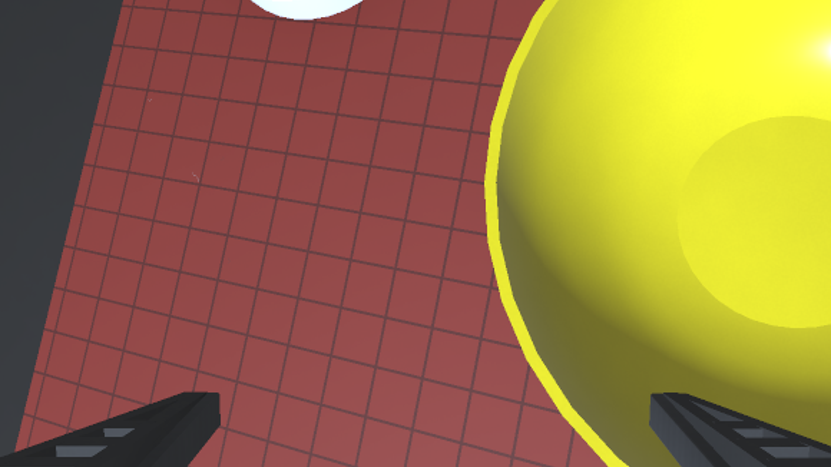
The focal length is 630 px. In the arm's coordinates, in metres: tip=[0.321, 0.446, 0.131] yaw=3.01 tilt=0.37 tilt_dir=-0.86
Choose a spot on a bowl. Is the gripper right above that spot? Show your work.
Bowl: at (708, 202)
Where the gripper would land: (522, 359)
Offset right in the image ≈ 0.063 m
Offset up in the image ≈ 0.054 m
Image right, in the arm's axes = (cos(yaw), sin(yaw)) = (cos(3.01), sin(3.01)) = (-0.991, 0.131)
Image up, in the arm's axes = (-sin(yaw), cos(yaw)) = (-0.131, -0.991)
Move = offset right × image right + offset up × image up = 0.063 × (-0.991, 0.131) + 0.054 × (-0.131, -0.991) = (-0.070, -0.045) m
Goal = tip + move = (0.321, 0.446) + (-0.070, -0.045) = (0.251, 0.401) m
Length of the move = √((-0.070)² + (-0.045)²) = 0.083 m
Lined up (within 0.02 m)? 0.083 ≥ 0.02, so no
